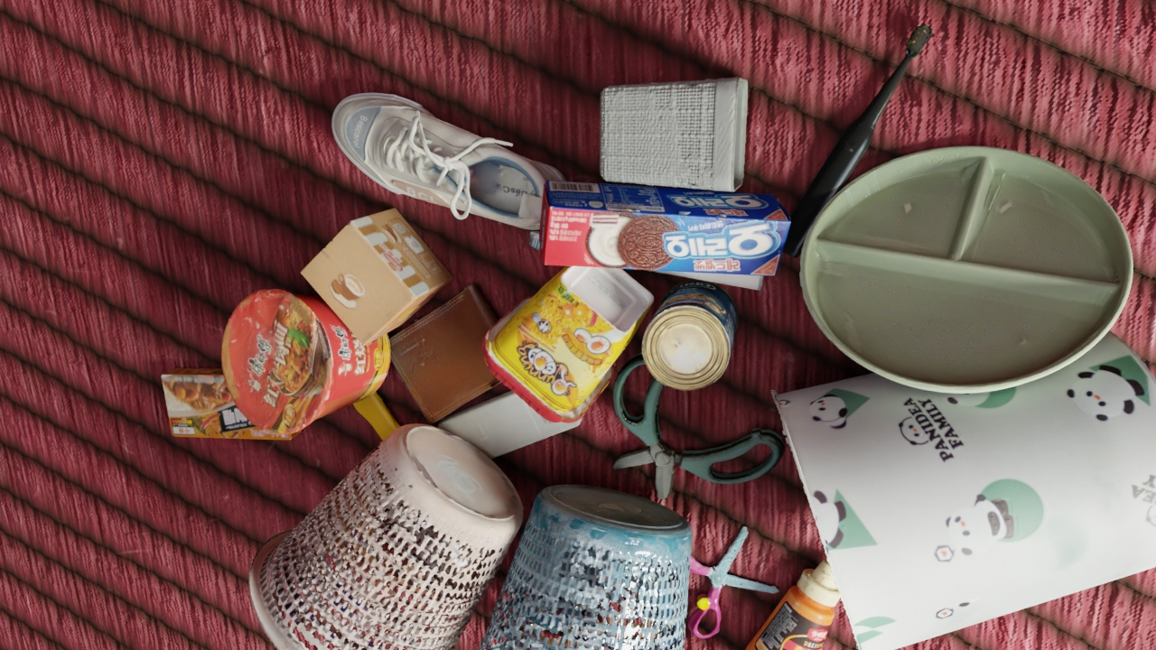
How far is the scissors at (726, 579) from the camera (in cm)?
84.4
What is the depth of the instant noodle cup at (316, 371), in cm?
81.9
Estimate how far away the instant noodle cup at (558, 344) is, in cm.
74.4
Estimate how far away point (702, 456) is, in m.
0.78
